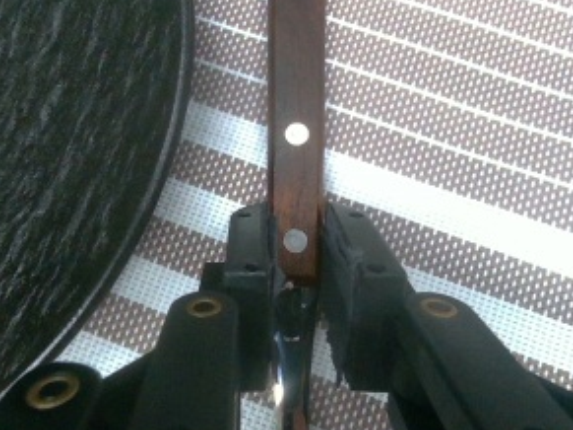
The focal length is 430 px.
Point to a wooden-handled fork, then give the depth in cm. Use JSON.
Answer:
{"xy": [294, 180], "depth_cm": 9.0}

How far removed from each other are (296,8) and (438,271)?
0.07m

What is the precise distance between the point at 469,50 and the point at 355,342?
0.310ft

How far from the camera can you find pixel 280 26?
0.09 meters

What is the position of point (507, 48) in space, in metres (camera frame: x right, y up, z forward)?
(0.062, 0.047, 0.126)

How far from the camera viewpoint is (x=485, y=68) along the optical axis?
0.410 feet

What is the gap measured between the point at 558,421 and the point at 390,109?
0.09 m

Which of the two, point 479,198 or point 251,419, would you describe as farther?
point 479,198

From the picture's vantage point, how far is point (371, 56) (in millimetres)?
124

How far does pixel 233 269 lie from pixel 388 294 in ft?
0.09

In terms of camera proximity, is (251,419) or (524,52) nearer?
(251,419)

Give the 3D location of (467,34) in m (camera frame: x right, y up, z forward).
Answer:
(0.051, 0.051, 0.127)

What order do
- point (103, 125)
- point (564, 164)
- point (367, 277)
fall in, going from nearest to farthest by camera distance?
point (367, 277) → point (103, 125) → point (564, 164)

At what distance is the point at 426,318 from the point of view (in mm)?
68

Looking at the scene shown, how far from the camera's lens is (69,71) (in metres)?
0.10

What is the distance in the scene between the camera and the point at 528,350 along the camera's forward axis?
11.2 centimetres

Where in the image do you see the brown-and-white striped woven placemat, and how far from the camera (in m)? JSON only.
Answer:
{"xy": [509, 121], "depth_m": 0.122}

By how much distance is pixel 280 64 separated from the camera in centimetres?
8.9

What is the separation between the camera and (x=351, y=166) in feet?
0.39
